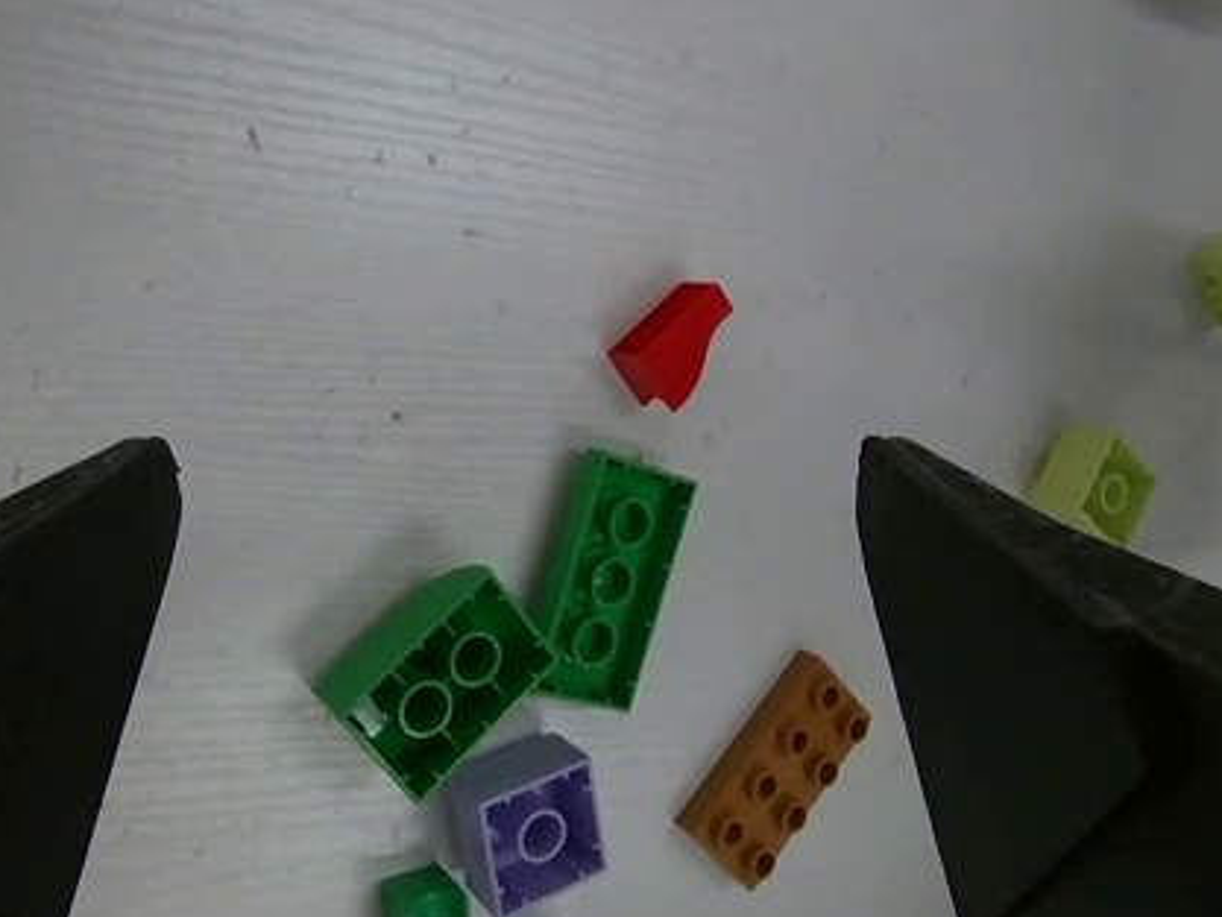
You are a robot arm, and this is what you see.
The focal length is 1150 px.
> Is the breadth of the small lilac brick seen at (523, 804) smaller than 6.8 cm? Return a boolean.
true
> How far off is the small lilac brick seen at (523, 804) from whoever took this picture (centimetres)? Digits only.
27.9
